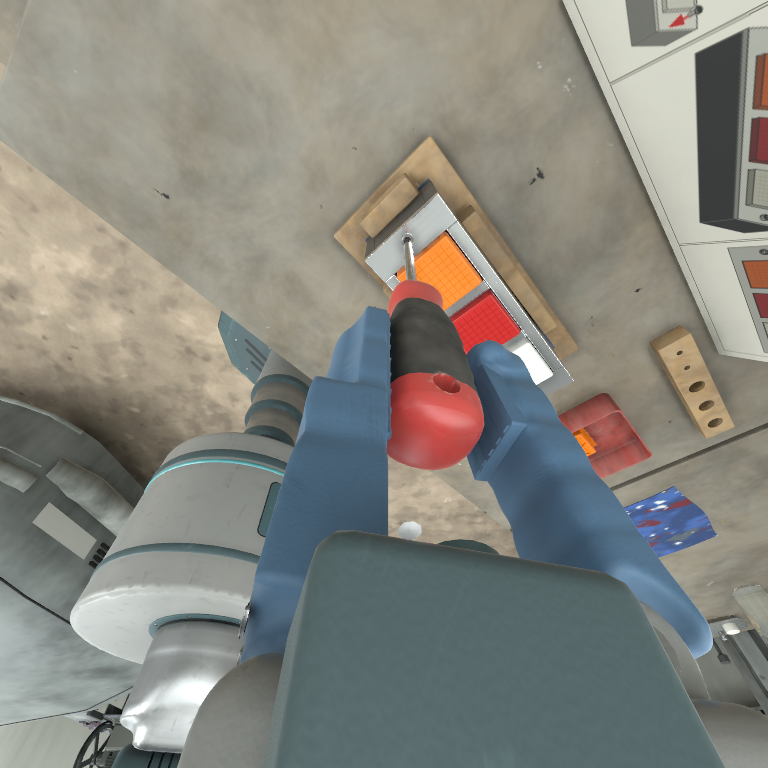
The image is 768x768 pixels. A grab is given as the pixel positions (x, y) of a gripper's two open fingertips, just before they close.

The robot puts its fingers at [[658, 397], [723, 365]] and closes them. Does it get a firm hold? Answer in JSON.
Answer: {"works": true}

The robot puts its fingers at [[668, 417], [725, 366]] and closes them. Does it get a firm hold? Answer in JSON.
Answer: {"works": true}

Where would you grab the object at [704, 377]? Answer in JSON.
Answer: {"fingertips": [[666, 396], [717, 371]]}

